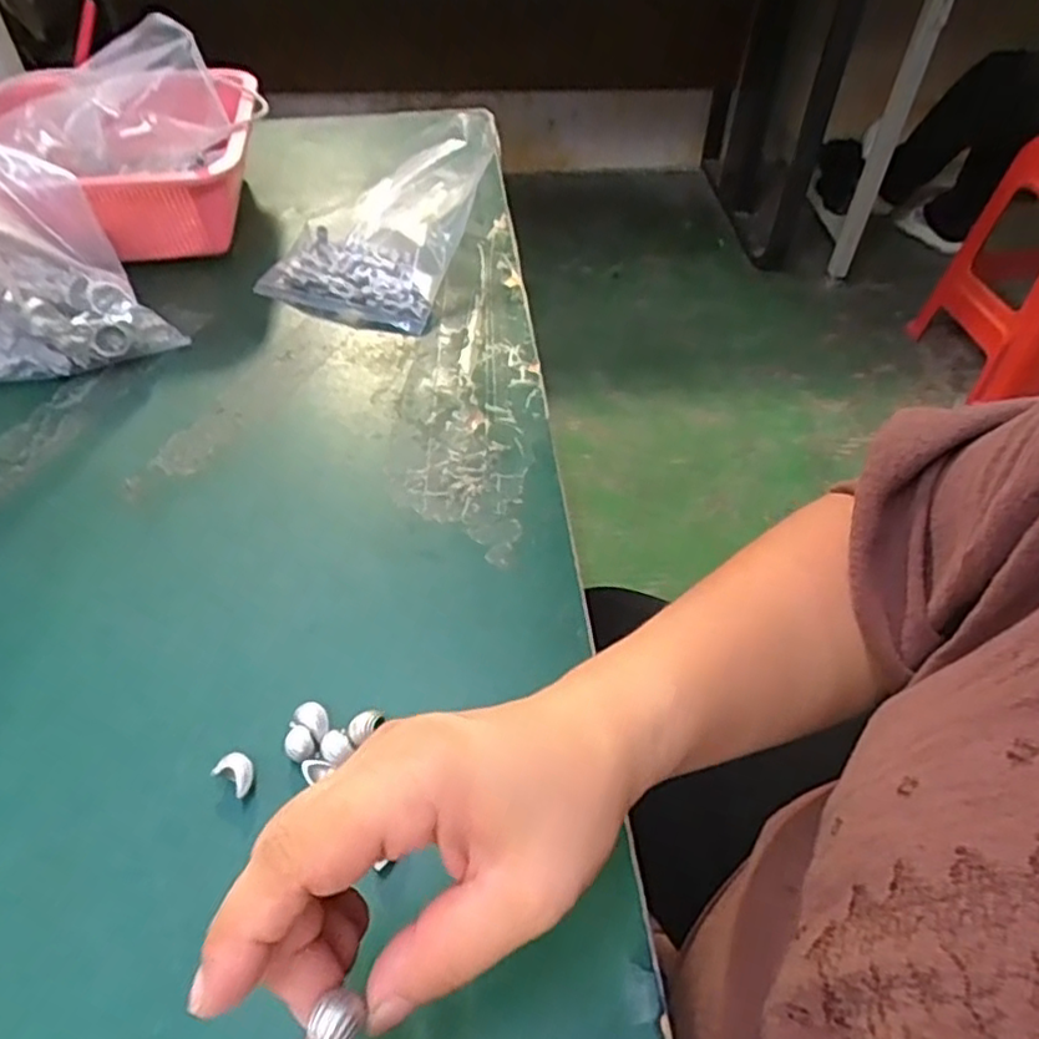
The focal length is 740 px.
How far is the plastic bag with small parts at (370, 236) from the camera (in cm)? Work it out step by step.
Opposite edges: (458, 113), (373, 327)
Actual size: about 17.9 cm
Size in pixels = sqrt((458 - 373)^2 + (327 - 113)^2) = 230 px
Depth = focal length * actual size / size in pixels = 740 * 17.9 / 230 = 57.6 cm
